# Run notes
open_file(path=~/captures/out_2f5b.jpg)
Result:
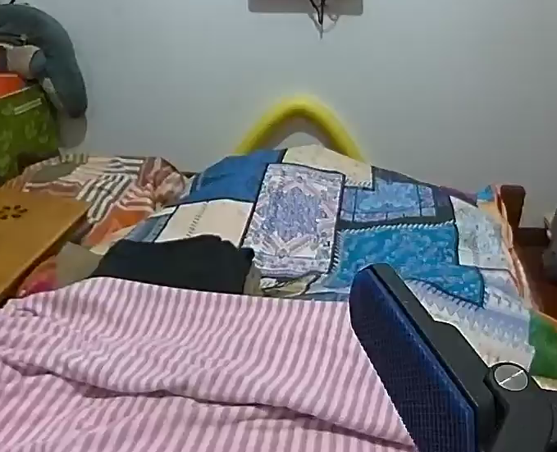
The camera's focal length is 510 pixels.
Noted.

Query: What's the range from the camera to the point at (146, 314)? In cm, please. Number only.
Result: 61.7
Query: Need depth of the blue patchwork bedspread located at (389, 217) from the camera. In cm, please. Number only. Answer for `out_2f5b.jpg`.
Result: 96.7
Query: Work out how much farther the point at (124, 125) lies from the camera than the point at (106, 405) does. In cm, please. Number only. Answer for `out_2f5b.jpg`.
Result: 147.5
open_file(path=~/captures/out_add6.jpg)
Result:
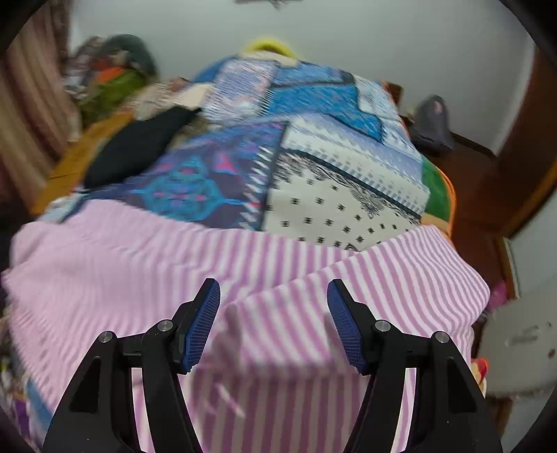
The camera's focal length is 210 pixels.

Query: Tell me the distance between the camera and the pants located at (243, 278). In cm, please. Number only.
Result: 15.6
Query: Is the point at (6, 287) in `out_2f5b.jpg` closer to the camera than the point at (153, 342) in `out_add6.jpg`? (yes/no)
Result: no
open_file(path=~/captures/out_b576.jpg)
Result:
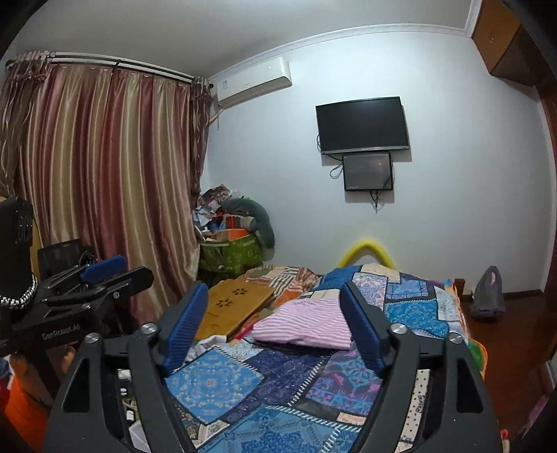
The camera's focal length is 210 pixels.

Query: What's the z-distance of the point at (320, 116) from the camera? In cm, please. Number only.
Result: 156.1
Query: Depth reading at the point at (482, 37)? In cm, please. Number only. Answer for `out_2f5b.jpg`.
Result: 162.9
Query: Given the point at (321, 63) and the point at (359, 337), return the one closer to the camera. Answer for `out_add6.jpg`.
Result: point at (359, 337)
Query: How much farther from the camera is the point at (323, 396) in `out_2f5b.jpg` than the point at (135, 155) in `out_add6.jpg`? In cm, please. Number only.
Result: 17.8
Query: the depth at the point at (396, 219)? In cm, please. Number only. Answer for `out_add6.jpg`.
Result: 21.4
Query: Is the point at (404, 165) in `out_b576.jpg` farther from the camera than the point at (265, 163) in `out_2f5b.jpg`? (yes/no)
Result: yes
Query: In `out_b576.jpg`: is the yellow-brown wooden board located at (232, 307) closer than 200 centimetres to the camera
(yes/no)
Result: yes
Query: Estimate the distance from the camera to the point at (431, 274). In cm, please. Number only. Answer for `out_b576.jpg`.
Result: 141.1
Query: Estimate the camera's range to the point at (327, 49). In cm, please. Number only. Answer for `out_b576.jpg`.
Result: 140.2
